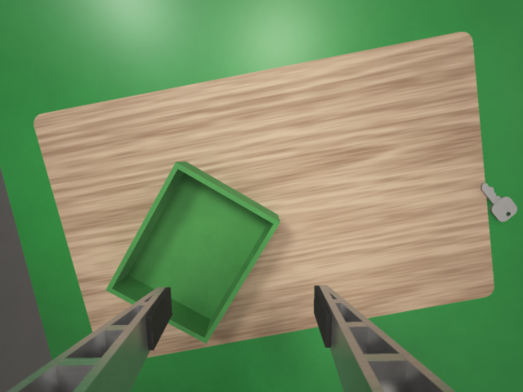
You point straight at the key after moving 22 cm to the right and 3 cm up.
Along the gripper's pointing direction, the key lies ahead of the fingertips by 11 cm.
